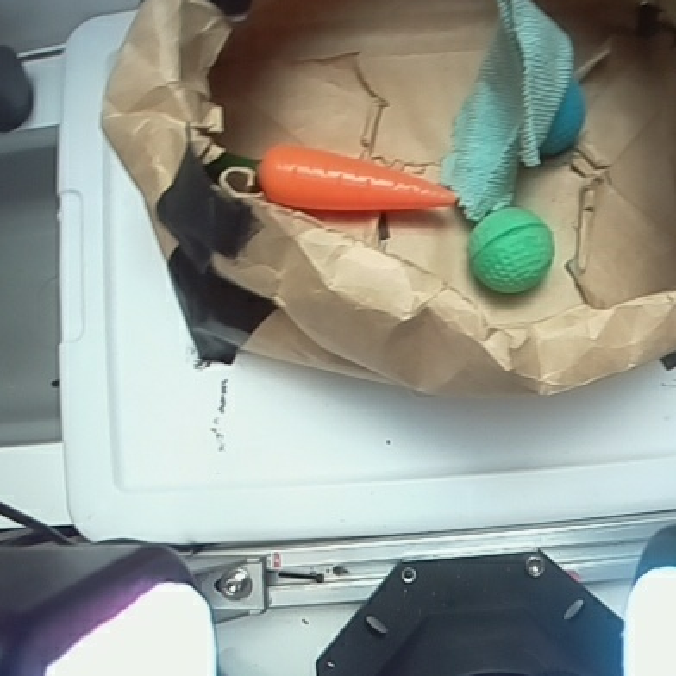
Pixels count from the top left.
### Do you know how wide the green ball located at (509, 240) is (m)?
About 0.039 metres

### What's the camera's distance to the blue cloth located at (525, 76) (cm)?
About 23.8 centimetres

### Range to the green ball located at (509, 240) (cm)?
About 26.1 centimetres

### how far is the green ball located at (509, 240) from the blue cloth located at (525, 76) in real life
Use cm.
About 6.9 centimetres

